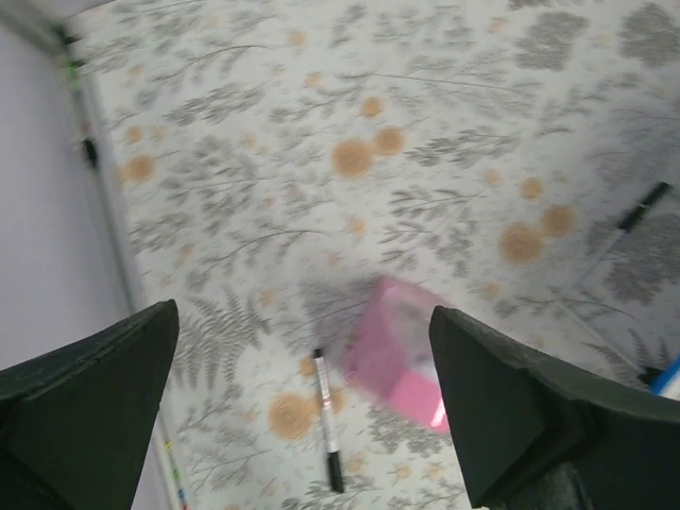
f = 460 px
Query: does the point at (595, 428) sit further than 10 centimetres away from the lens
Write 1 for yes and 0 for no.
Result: 0
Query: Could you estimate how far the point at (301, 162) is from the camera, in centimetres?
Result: 46.3
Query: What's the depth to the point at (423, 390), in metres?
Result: 0.254
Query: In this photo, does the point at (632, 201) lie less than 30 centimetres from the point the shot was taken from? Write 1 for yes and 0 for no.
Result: 0
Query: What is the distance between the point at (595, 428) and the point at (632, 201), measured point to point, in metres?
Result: 0.453
